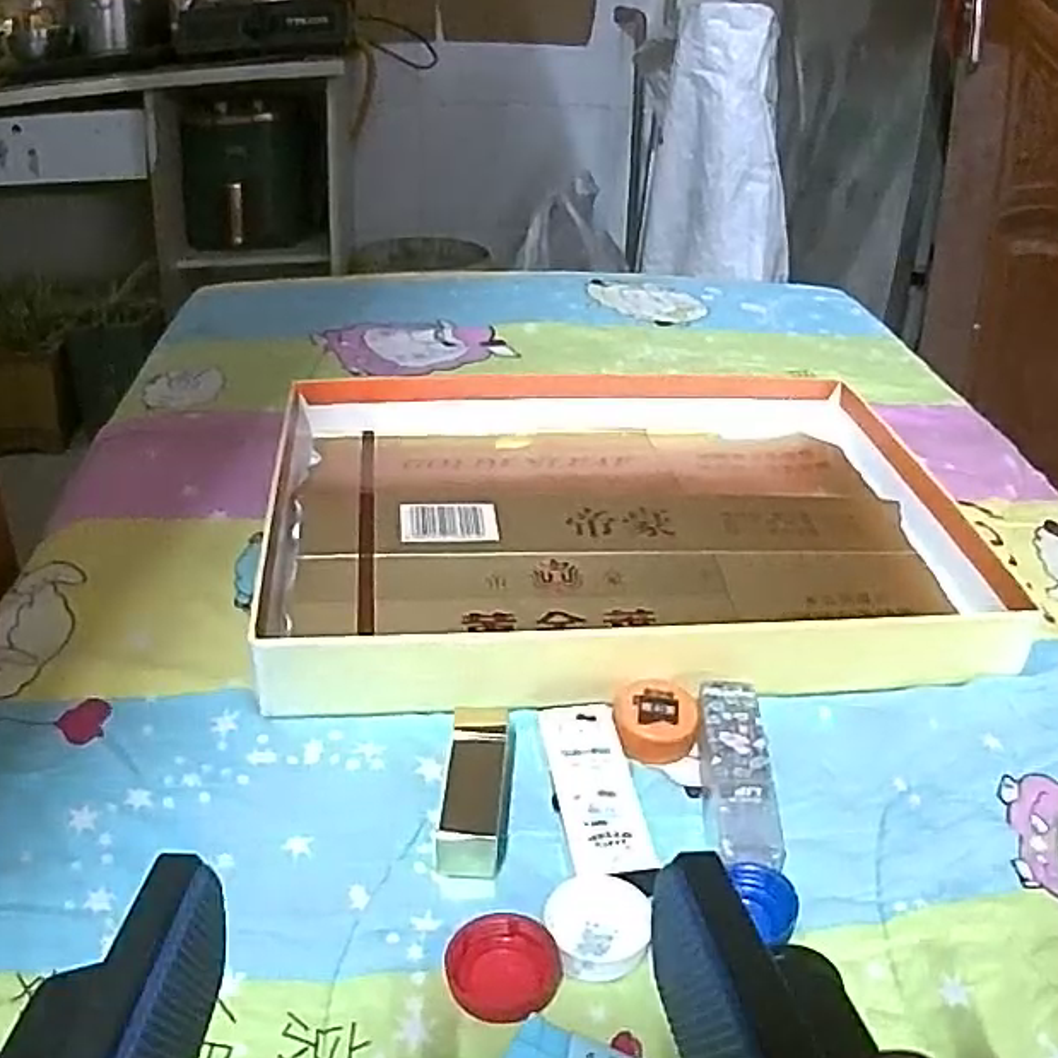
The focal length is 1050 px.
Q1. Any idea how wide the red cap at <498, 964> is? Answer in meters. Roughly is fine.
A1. 0.03 meters

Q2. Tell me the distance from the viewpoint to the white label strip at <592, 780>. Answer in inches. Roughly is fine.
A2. 13 inches

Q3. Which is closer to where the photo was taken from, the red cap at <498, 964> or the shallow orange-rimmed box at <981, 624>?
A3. the red cap

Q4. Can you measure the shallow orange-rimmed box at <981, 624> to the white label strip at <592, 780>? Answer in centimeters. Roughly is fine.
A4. 17 centimeters

